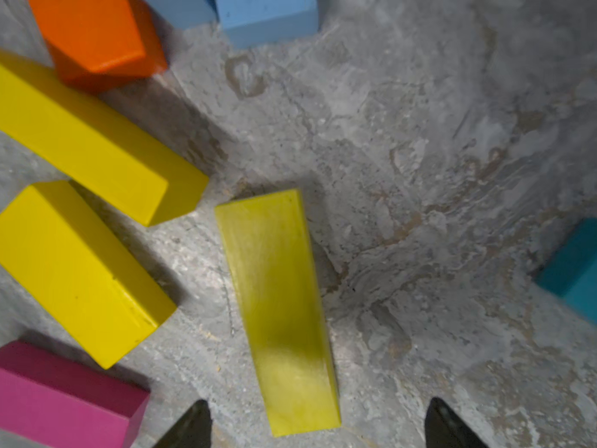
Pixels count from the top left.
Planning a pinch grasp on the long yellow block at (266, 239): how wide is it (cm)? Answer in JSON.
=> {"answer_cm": 2.9}
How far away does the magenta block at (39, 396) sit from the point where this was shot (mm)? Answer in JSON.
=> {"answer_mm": 115}
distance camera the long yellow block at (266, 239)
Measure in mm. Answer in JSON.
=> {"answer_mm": 100}
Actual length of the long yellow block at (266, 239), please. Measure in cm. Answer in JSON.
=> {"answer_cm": 8.9}
